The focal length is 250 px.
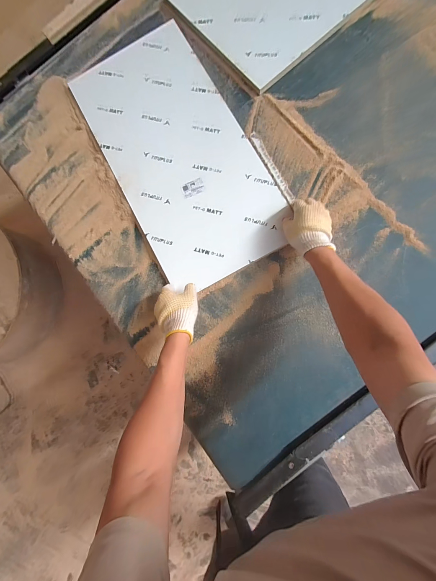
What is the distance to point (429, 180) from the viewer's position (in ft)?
1.94

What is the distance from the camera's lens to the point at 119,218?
67.2 cm

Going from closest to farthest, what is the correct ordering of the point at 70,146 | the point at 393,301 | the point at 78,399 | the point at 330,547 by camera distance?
the point at 330,547, the point at 393,301, the point at 70,146, the point at 78,399

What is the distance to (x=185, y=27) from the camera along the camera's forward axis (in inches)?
27.45

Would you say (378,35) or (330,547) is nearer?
(330,547)

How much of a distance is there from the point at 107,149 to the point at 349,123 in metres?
0.63

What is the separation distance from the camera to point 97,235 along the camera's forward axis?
2.216ft

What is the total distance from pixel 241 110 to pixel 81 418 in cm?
160.0

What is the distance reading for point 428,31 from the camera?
62.3 cm

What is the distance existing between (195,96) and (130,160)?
0.800 ft

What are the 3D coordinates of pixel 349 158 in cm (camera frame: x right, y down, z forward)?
(32.9, -32.7, 62.0)

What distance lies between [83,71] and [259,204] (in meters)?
0.65

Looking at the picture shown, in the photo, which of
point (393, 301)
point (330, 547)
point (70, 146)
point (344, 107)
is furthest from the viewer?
point (70, 146)

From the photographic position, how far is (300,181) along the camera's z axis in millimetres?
629

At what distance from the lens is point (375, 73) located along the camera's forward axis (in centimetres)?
63.3

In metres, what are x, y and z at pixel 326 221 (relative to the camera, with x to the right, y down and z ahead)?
(0.236, -0.149, 0.536)

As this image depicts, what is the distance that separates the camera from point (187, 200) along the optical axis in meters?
0.64

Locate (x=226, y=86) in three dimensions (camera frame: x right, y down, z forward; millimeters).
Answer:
(25, -553, 681)

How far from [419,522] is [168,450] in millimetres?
296

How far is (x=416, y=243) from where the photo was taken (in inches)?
22.51

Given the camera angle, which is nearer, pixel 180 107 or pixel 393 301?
pixel 393 301

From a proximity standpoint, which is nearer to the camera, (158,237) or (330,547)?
(330,547)

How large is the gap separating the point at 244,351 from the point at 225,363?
5.6cm
